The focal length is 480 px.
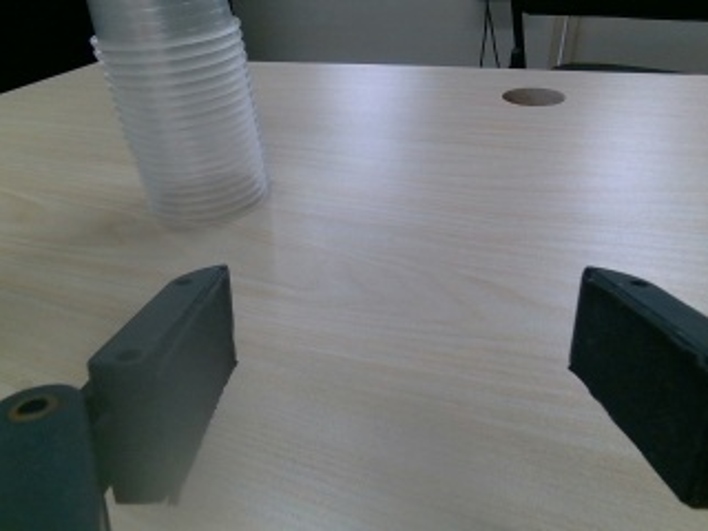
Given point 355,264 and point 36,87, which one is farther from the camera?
point 36,87

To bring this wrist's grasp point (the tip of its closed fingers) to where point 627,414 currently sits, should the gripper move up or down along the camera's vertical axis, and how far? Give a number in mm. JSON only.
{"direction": "down", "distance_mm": 20}

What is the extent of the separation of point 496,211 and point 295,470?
0.17 m

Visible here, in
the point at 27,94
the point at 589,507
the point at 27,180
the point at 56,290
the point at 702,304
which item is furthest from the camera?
the point at 27,94

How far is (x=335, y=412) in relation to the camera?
0.514 feet

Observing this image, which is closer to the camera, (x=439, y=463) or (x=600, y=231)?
(x=439, y=463)

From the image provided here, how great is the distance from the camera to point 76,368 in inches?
7.15

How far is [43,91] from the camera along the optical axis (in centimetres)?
51.8

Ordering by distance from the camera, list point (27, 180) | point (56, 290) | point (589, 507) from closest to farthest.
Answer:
point (589, 507), point (56, 290), point (27, 180)

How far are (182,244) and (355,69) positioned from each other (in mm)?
329

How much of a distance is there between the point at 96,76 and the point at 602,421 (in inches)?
24.23

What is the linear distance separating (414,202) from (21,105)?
1.460 feet

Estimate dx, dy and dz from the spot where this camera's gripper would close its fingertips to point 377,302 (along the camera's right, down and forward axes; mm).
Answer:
(-1, 9, 86)

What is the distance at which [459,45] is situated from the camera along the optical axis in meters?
1.43

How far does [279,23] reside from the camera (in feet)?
5.37

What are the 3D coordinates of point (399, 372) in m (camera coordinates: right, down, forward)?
(0.016, 0.037, 0.168)

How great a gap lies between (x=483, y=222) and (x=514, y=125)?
138mm

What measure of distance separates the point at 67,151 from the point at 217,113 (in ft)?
0.66

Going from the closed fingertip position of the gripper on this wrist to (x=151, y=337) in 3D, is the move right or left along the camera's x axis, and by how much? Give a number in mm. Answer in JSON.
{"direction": "left", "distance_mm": 41}

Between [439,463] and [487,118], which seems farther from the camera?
[487,118]

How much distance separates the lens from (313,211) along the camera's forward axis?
0.26 m

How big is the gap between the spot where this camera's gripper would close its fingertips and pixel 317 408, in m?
0.07

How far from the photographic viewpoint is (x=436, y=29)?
4.685 feet

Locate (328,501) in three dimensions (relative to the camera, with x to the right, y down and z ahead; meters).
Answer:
(-0.007, 0.065, 0.133)

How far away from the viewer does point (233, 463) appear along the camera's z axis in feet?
0.47

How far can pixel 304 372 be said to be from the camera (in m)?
0.17

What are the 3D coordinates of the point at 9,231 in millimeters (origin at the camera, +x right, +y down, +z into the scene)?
(-194, -19, 273)
